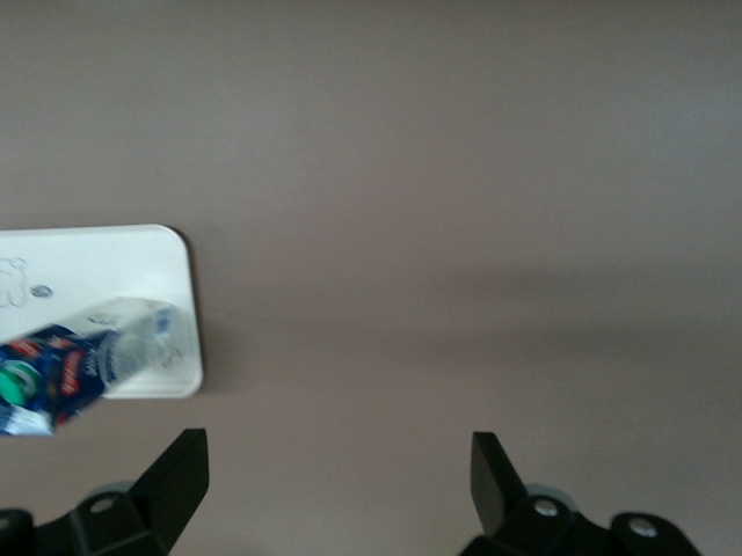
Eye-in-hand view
Report fingertip-to-green cap located at (19, 377) range. (in metres) Reply in plain English. 0.346 m away.
